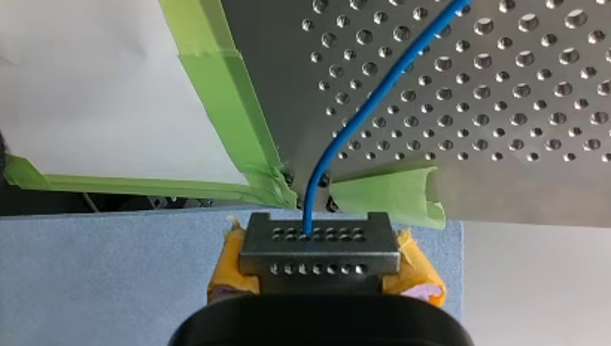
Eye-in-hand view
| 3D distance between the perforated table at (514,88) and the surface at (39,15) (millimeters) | 306 |
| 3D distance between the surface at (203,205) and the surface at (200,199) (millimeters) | 7 |
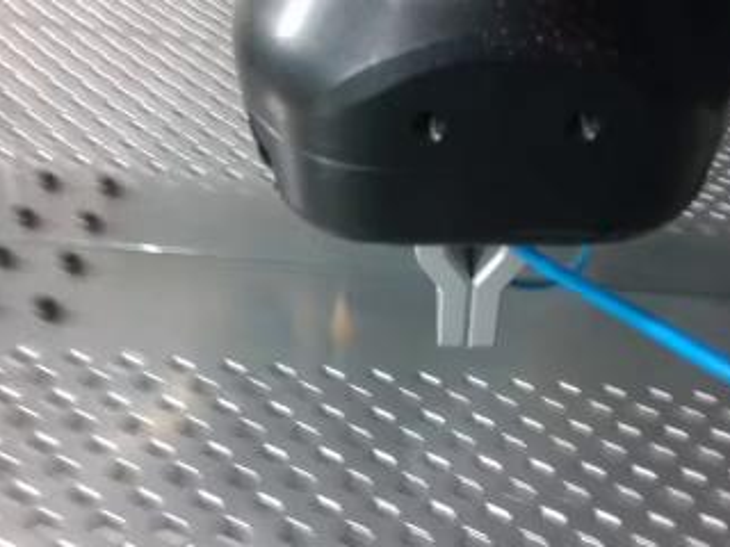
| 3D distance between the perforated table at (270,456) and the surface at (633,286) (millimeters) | 202 |
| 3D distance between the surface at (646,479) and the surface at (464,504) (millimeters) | 74 |
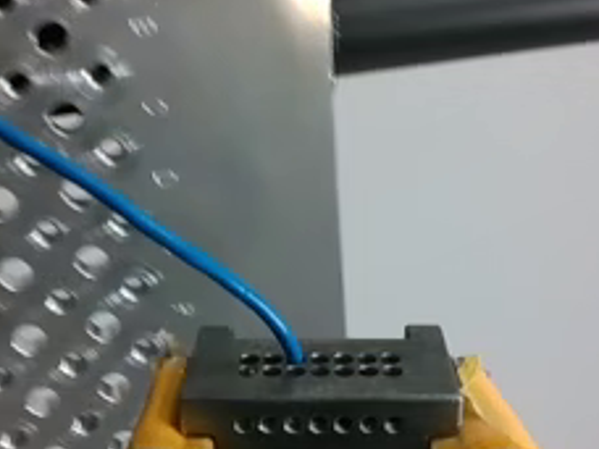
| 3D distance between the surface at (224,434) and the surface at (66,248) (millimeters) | 115 |
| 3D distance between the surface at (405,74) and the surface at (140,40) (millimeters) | 141 |
